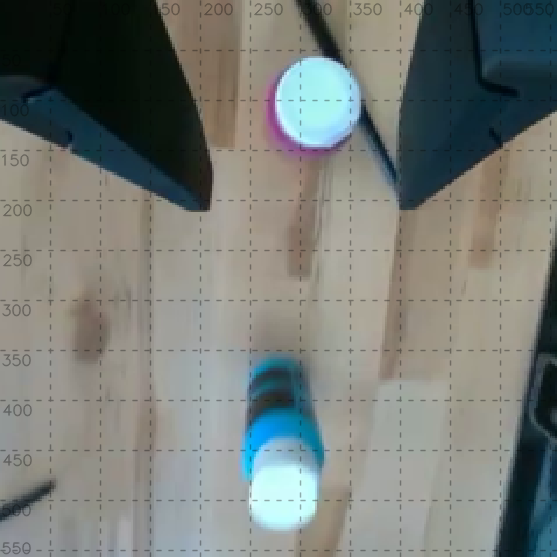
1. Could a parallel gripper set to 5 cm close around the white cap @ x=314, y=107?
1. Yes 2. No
1
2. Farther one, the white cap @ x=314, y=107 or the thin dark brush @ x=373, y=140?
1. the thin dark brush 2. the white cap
1
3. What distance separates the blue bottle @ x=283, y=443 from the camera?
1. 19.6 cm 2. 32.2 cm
1
